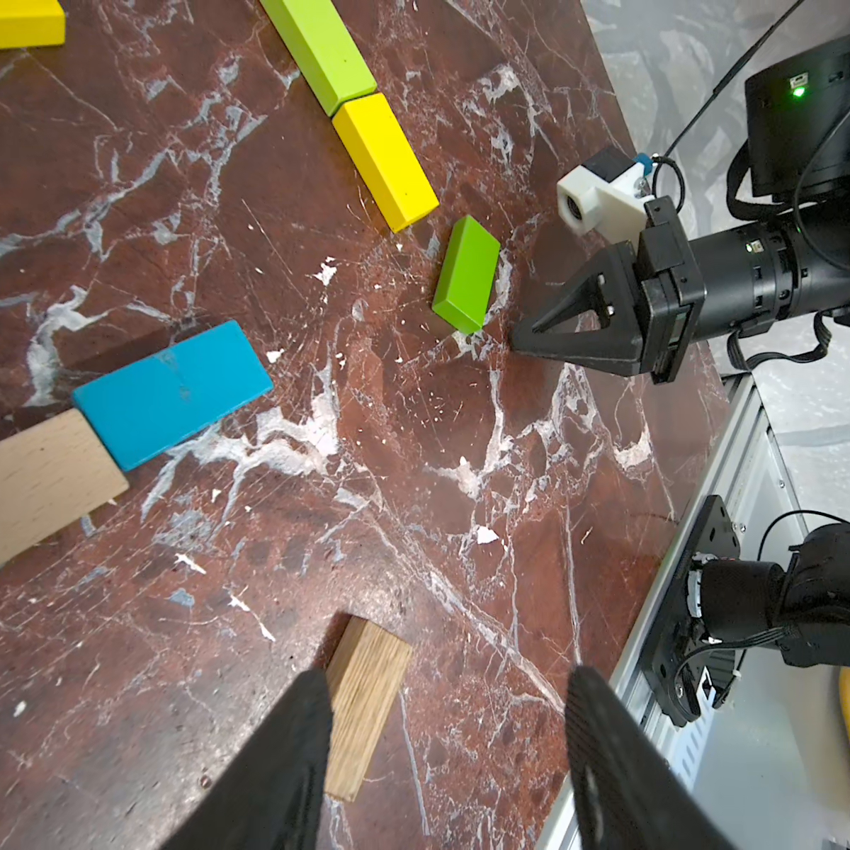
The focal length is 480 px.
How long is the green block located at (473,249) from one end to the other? 6.4 centimeters
